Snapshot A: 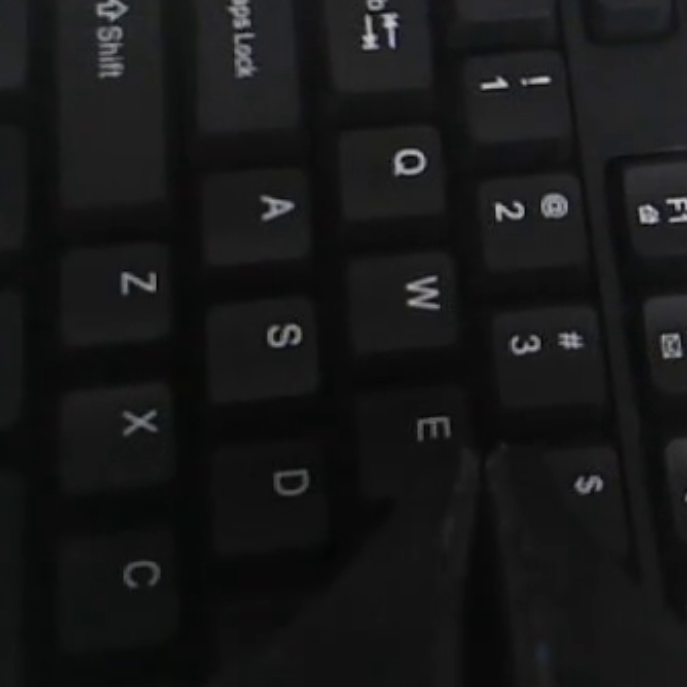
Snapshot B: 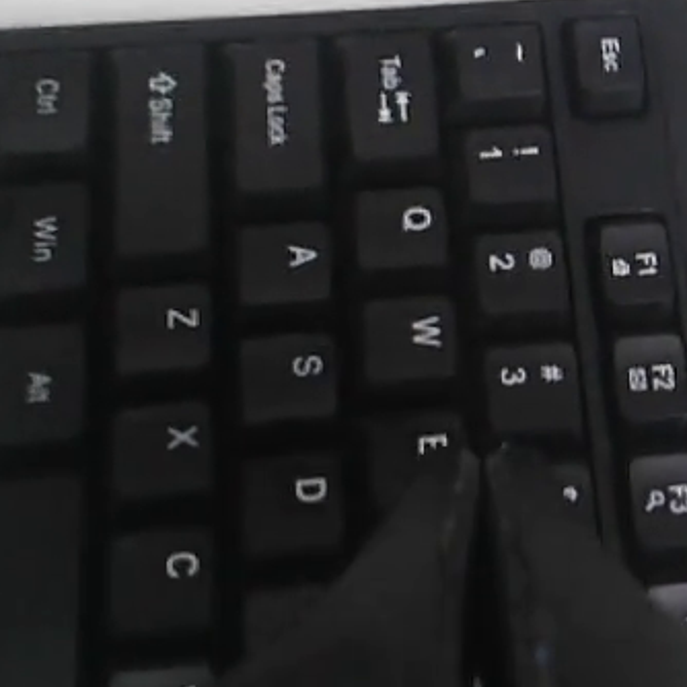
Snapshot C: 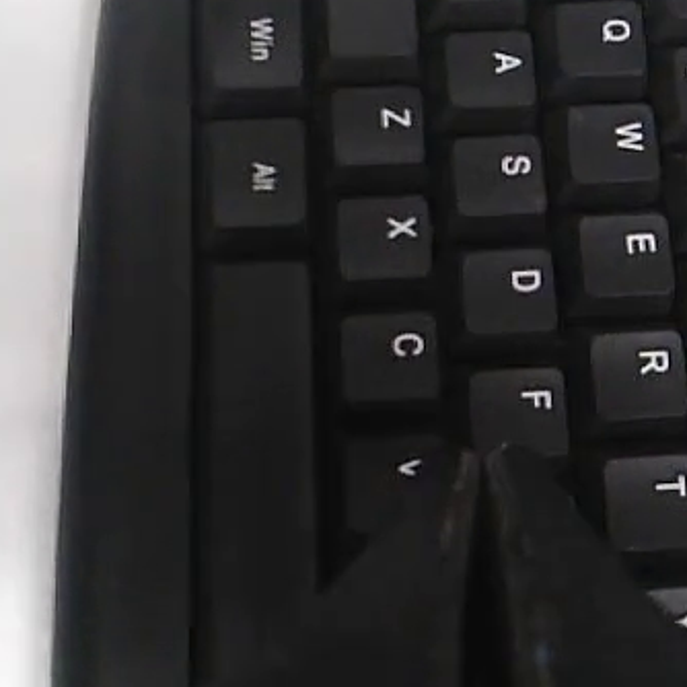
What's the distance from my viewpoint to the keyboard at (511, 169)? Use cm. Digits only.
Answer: 16.1
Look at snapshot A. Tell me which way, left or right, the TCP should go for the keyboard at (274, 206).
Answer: left
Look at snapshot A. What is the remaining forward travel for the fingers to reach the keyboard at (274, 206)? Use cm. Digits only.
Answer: 3.4
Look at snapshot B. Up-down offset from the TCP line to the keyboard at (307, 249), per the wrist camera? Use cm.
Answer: 2.3 up
